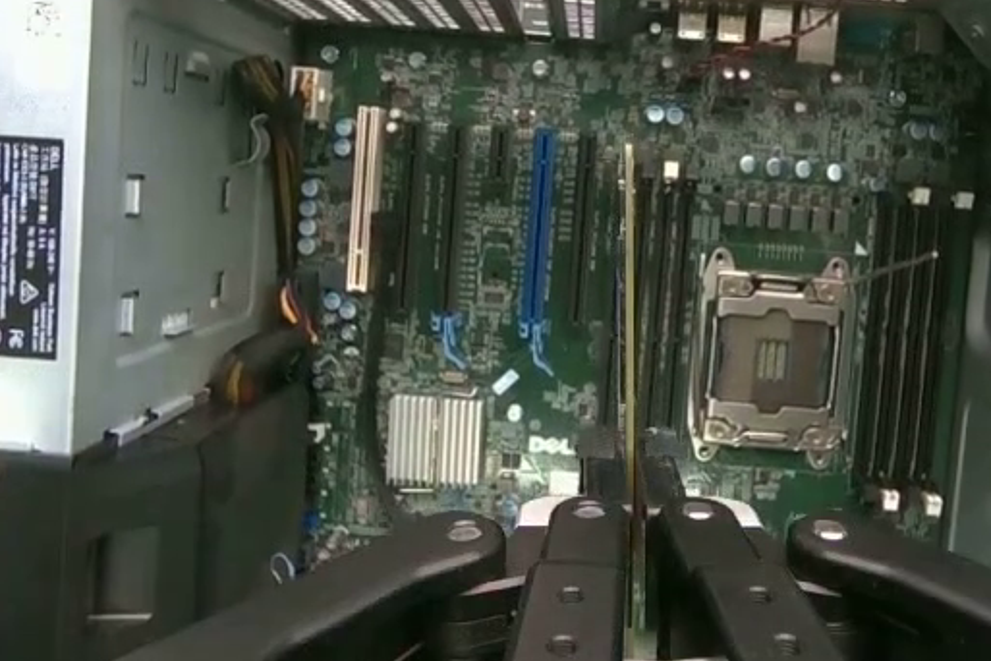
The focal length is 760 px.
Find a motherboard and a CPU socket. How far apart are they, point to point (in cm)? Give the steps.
Motherboard: at (791, 176), depth ≈ 36.2 cm
CPU socket: at (769, 370), depth ≈ 36.4 cm
Difference across the image ≈ 9.3 cm
Depth difference = 36.4 - 36.2 = 0.2 cm
Straight-line distance = √(difference across the image² + depth difference²) = √(9.3² + 0.2²) = 9.3 cm
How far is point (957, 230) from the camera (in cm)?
36.3
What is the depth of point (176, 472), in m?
0.245
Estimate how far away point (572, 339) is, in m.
0.366
